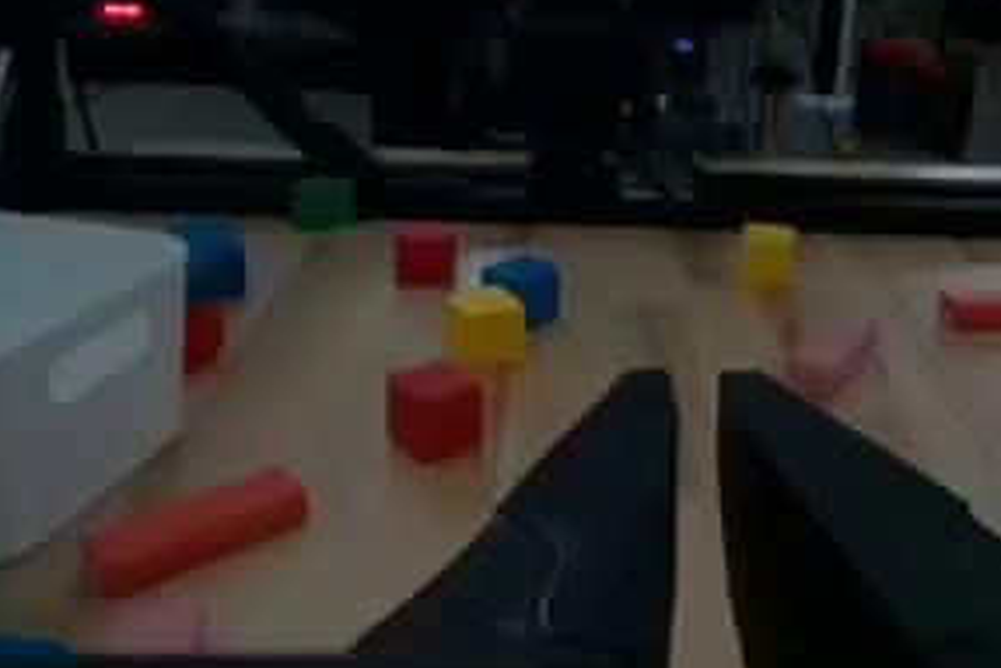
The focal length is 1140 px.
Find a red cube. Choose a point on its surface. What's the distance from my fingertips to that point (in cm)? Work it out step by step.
Where the fingertips would meet: pixel (701, 419), depth ≈ 10.9 cm
Red cube: pixel (435, 400), depth ≈ 46.2 cm
Ahead = object depth - fingertip depth = 46.2 - 10.9 = 35.3 cm
Right of the fingertips ≈ -7.3 cm
Down from the fingertips ≈ 5.2 cm
Distance = sqrt(ahead^2 + right^2 + down^2) = sqrt(35.3^2 + (-7.3)^2 + 5.2^2) = 36.4 cm
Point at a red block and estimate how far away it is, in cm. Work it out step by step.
Pixel: (250, 512)
Edges: (85, 574), (303, 488)
Size in pixels = sqrt((303 - 85)^2 + (574 - 488)^2) = 234 px
True size ≈ 7.8 cm
Depth = focal length * true size / size in pixels = 1140 * 7.8 / 234 = 38.0 cm
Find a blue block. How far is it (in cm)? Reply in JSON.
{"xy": [523, 274], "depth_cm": 60.0}
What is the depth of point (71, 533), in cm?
41.2
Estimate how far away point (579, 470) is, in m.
0.083
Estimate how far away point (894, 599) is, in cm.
6.5
